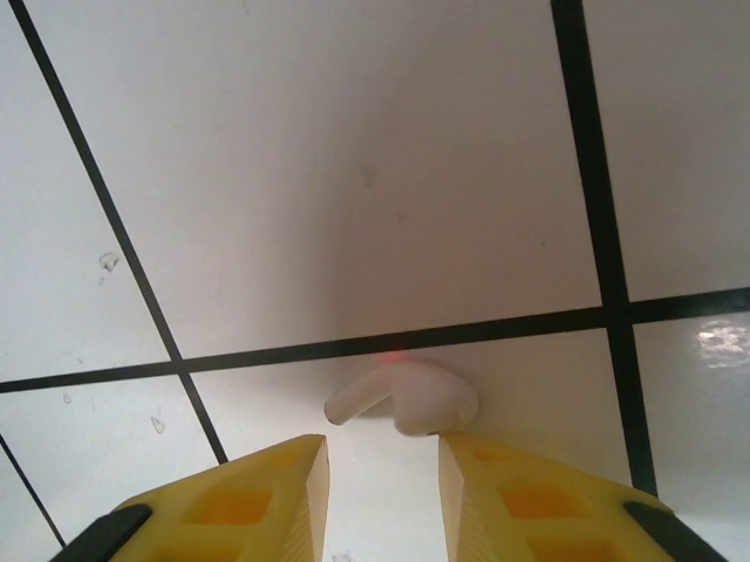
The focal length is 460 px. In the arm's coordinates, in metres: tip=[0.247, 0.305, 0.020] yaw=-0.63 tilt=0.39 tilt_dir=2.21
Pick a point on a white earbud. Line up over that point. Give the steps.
White earbud: pixel (404, 397)
Spot straight below the gripper: (398, 432)
Error right in the picture ≈ 0.002 m
Error up in the picture ≈ 0.010 m
Picture right, in the arm's axes = (cos(yaw), sin(yaw)) = (cos(-0.63), sin(-0.63)) = (0.808, -0.589)
Picture up, in the arm's axes = (-sin(yaw), cos(yaw)) = (0.589, 0.808)
Move = error right · picture right + error up · picture up = 0.002 · (0.808, -0.589) + 0.010 · (0.589, 0.808) = (0.008, 0.007) m
Target = tip + move = (0.247, 0.305) + (0.008, 0.007) = (0.255, 0.312) m
Length of the move = √(0.008² + 0.007²) = 0.011 m
Already lined up (within 0.02 m)? 0.011 < 0.02, so yes
